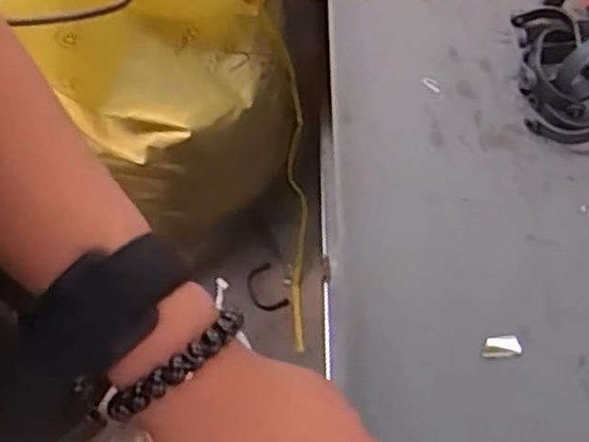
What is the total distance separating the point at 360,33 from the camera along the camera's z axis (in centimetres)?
60.8

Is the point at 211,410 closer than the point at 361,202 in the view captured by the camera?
Yes

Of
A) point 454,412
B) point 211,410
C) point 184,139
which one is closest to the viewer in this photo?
point 211,410

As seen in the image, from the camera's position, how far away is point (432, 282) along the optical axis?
1.726 ft

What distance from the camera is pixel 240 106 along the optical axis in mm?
962

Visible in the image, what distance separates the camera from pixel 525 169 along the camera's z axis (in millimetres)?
559

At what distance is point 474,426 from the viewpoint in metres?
0.489

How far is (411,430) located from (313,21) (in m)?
0.643

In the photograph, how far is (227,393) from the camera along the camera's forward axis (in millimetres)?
271

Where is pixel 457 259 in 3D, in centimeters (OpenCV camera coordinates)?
(11.9, 2.8, 53.1)

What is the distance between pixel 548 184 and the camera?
55.1cm

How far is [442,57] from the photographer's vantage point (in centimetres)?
60.0

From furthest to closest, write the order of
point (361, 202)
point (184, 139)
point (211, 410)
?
point (184, 139), point (361, 202), point (211, 410)

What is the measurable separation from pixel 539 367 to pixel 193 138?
55.7 centimetres

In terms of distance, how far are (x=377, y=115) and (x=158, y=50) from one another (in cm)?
46.1

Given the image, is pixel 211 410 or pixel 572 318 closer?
pixel 211 410

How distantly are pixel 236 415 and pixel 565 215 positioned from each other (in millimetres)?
361

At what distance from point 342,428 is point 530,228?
300mm

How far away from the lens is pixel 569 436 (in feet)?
1.596

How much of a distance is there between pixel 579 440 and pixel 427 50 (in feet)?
1.046

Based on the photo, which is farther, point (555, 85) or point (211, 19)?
point (211, 19)

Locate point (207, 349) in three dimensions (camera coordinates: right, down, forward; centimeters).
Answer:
(-3.2, 4.6, 27.0)

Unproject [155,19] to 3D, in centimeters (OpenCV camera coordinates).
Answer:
(-18.1, -26.2, 94.7)
